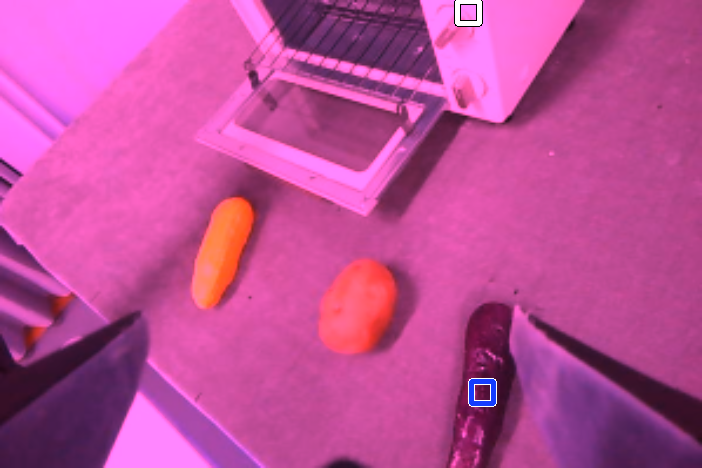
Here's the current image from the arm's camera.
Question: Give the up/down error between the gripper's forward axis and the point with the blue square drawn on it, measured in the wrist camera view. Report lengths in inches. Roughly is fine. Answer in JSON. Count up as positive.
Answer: {"up_in": -8}

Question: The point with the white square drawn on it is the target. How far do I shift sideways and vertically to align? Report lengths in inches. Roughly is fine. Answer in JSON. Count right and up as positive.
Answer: {"right_in": 4, "up_in": 3}

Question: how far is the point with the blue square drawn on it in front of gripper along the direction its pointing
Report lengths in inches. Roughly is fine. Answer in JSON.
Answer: {"estimate_in": 9}

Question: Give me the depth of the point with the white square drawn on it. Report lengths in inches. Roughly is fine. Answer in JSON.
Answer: {"estimate_in": 17}

